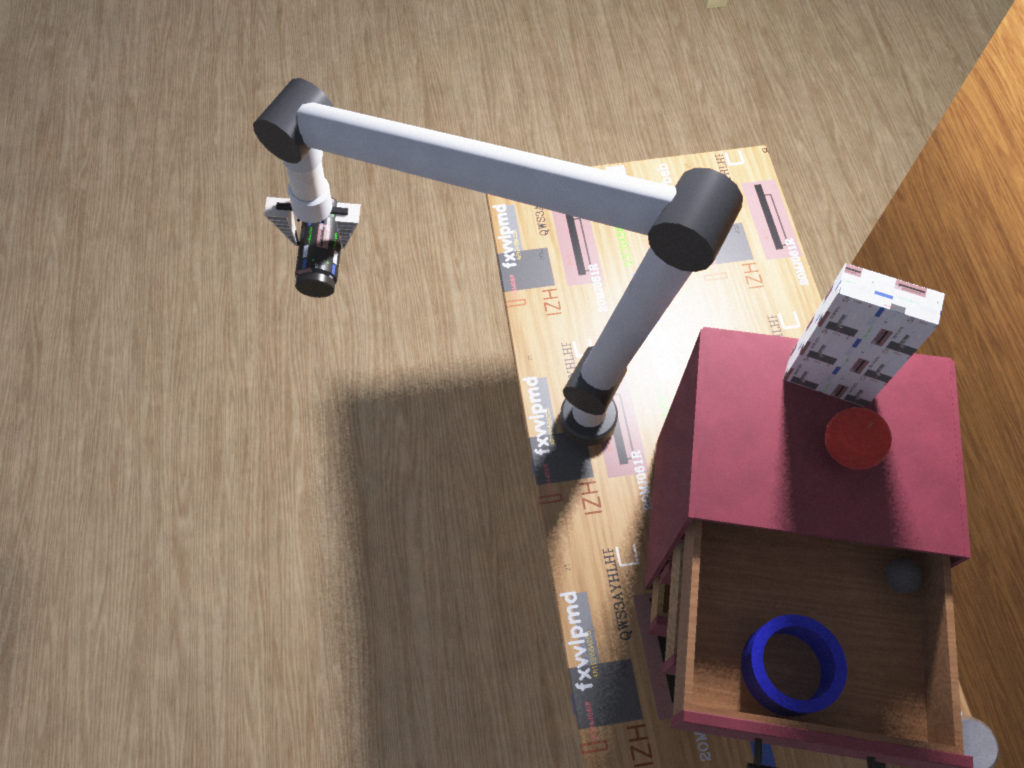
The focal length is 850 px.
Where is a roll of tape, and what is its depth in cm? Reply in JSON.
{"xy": [823, 653], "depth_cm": 93.3}
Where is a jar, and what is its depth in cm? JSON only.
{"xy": [318, 257], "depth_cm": 129.5}
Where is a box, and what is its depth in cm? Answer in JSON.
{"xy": [863, 334], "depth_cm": 87.8}
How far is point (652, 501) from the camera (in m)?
1.312
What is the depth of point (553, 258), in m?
1.518
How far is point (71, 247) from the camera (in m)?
2.496
